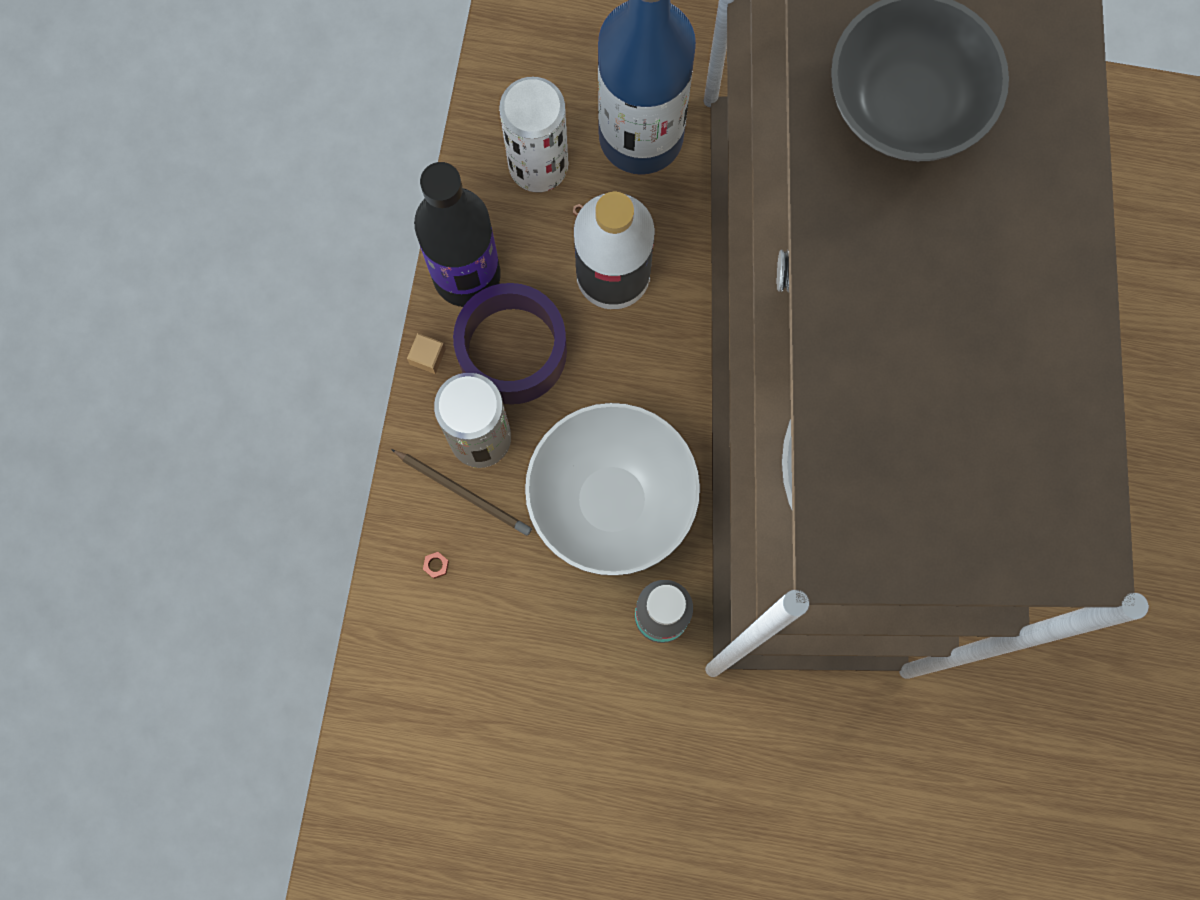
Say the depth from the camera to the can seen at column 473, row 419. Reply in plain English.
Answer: Roughly 1.24 m.
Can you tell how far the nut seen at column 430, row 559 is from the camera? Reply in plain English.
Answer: About 1.35 m.
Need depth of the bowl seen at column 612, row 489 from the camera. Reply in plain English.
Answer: Around 1.37 m.
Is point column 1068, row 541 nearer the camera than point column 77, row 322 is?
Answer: yes
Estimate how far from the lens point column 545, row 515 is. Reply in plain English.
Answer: I'd say 1.34 m.
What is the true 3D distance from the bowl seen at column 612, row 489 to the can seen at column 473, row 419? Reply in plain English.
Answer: Roughly 0.17 m in a straight line.
